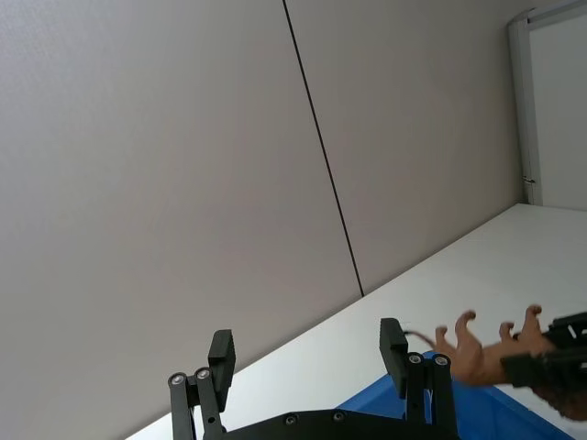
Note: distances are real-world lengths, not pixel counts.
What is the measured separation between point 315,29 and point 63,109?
33.4cm

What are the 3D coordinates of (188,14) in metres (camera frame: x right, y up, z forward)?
(-0.127, 0.239, 0.427)

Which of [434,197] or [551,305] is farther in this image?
[434,197]

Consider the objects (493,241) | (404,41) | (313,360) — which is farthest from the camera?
(493,241)

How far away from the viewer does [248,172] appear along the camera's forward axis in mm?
486

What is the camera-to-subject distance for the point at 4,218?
1.213 ft

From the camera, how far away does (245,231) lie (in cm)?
49.6

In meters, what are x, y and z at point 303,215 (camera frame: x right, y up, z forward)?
(0.012, -0.002, 0.534)

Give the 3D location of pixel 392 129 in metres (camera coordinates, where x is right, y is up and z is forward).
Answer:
(0.158, 0.138, 0.586)

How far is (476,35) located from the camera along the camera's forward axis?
0.640 m

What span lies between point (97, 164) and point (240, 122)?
178mm

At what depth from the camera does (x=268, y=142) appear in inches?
19.43

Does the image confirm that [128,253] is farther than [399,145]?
No

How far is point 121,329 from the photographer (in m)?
0.438

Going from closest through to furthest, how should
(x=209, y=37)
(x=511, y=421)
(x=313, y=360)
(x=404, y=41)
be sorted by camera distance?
(x=511, y=421) → (x=209, y=37) → (x=313, y=360) → (x=404, y=41)

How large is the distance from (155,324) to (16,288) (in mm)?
155

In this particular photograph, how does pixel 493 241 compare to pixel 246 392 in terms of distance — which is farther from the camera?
pixel 493 241

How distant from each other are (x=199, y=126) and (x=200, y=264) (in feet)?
0.582

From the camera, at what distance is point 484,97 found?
0.672 metres

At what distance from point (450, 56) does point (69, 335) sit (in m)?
0.703

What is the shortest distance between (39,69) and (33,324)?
0.895 feet

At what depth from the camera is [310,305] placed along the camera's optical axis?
0.561 meters

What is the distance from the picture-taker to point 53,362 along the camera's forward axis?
408 millimetres
